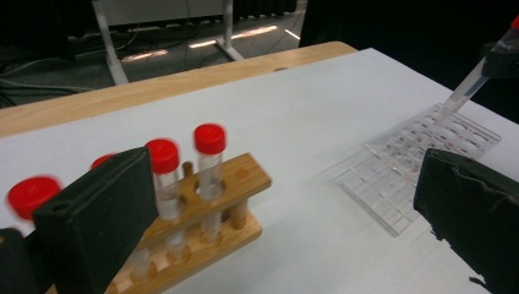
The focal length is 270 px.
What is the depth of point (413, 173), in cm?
24.7
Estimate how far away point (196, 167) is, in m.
0.32
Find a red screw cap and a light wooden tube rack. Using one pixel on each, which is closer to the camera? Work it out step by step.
Red screw cap: at (163, 146), depth ≈ 15.4 cm
Light wooden tube rack: at (245, 178), depth ≈ 20.4 cm
Compare the depths: 15.4 < 20.4
Closer: red screw cap
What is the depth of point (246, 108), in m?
0.41
